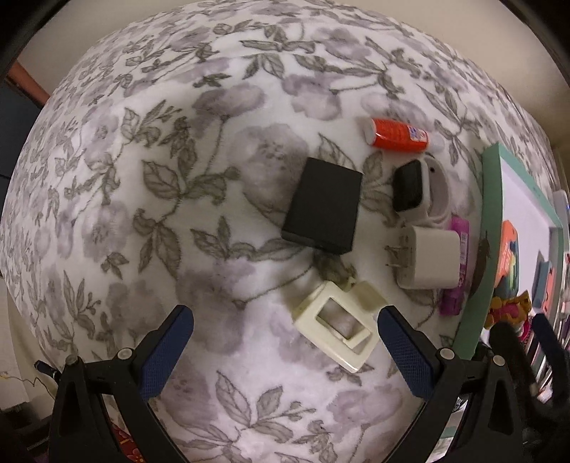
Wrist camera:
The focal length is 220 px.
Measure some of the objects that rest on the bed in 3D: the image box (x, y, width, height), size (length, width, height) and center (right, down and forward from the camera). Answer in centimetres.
- smartwatch with white band: [393, 156, 58, 72]; [5.7, 5.6, 3.1]; [10.4, -3.2, 13.6] cm
- white power adapter: [389, 226, 71, 63]; [5.0, 4.0, 2.6]; [9.8, 1.8, 13.0] cm
- red glue stick: [363, 118, 82, 35]; [7.9, 2.4, 1.9]; [10.1, -7.5, 14.9] cm

